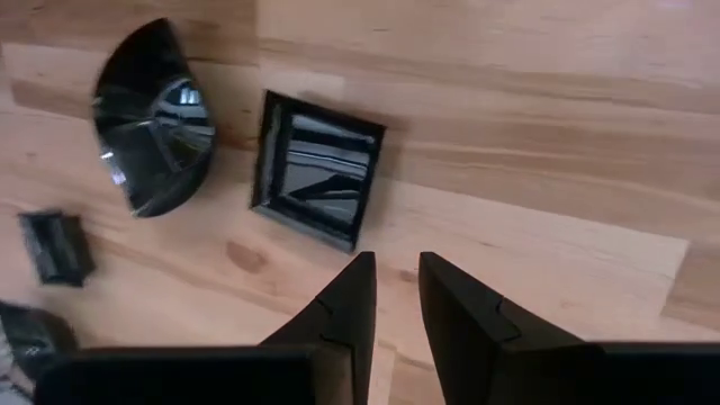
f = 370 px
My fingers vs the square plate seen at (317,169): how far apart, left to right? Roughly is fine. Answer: 3 cm to the left.
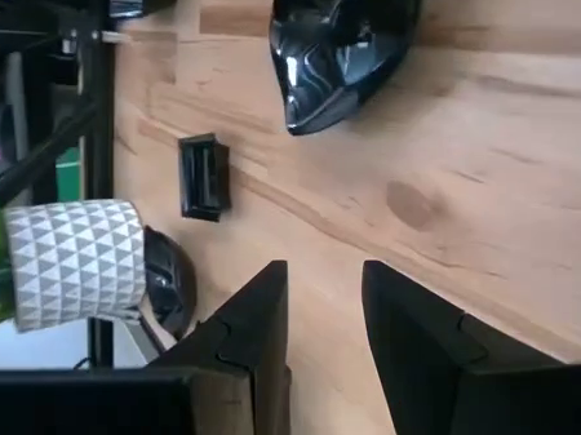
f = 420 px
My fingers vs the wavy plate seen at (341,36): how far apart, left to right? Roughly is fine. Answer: 1 cm to the right.
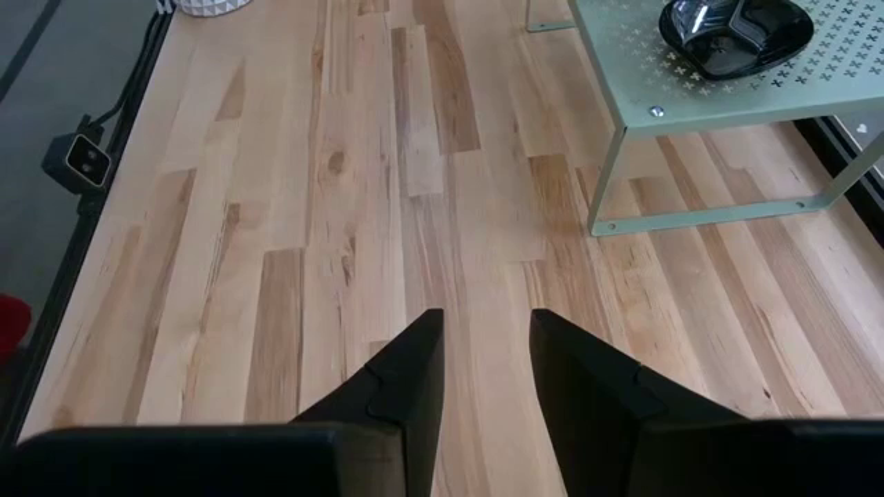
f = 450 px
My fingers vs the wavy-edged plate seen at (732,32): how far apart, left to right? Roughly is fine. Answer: 17 cm to the right.
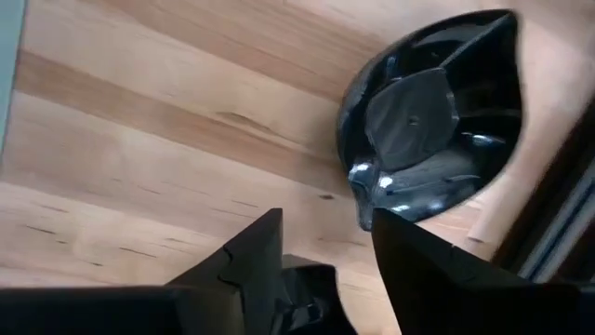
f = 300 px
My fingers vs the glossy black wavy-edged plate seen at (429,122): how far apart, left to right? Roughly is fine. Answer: 5 cm to the right.
